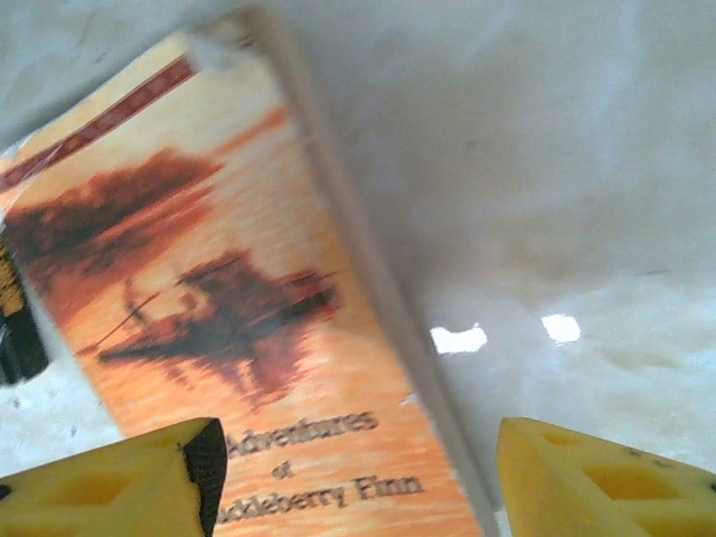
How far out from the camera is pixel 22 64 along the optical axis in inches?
5.23

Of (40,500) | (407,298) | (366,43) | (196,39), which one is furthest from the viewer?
(407,298)

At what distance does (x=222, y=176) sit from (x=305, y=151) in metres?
0.023

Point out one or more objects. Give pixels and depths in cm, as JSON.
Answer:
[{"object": "orange book", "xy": [224, 302], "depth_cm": 12.1}]

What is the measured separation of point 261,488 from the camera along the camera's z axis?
0.467 feet

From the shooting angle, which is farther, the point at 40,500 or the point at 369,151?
the point at 369,151

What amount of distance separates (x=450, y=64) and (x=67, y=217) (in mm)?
114

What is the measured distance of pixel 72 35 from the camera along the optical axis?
0.128 meters

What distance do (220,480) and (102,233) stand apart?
2.98 inches

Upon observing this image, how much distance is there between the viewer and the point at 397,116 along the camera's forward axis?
12.2 cm

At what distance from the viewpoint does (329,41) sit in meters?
0.119

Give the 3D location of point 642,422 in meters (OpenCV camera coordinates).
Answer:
(0.091, 0.048, 0.139)

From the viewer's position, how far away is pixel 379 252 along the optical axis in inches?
5.30

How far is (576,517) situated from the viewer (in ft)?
0.200

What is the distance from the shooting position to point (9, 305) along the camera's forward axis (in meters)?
0.151

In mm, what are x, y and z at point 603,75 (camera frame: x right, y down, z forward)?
(63, -51, 112)

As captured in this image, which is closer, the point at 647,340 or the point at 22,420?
the point at 647,340

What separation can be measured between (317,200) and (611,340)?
99mm
